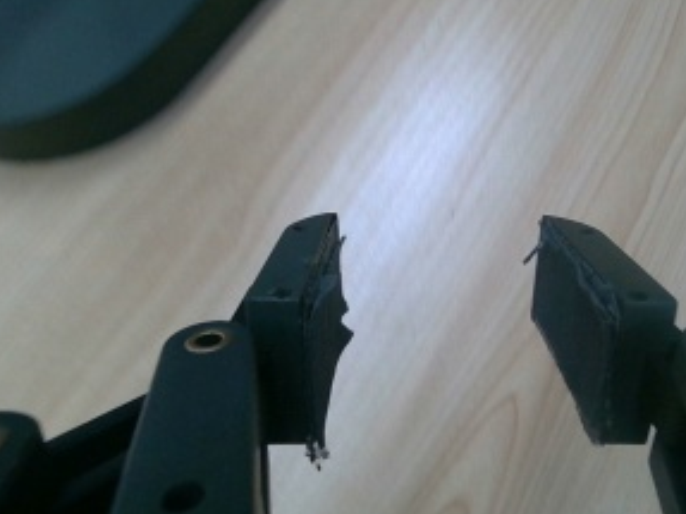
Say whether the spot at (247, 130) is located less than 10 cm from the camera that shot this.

No.

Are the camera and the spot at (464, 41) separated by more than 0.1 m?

Yes.

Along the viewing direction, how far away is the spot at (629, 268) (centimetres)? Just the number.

8.2

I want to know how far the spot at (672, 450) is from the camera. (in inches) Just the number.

2.7

